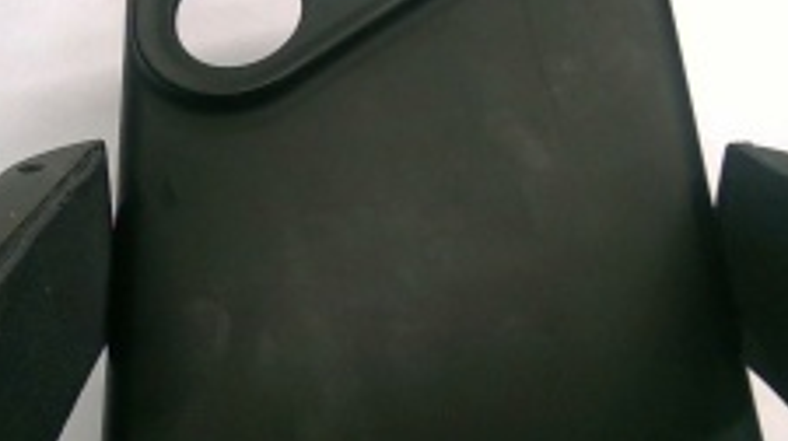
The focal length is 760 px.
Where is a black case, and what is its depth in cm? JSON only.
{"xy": [429, 404], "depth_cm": 8.3}
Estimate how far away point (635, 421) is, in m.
0.082
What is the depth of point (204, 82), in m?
0.094
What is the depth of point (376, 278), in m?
0.087
